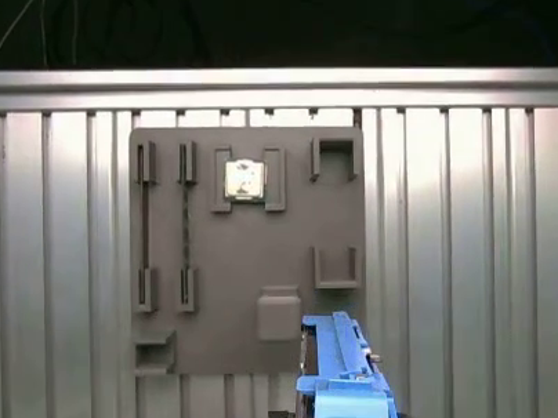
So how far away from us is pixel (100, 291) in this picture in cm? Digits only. 49.7
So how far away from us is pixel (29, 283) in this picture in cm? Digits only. 49.8
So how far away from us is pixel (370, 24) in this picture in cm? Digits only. 134.4
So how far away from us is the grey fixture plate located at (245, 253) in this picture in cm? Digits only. 48.5
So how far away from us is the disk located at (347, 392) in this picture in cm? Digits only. 13.1
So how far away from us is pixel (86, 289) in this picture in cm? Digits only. 49.7
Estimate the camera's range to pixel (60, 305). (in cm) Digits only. 49.7
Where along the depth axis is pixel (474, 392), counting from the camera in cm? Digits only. 48.4
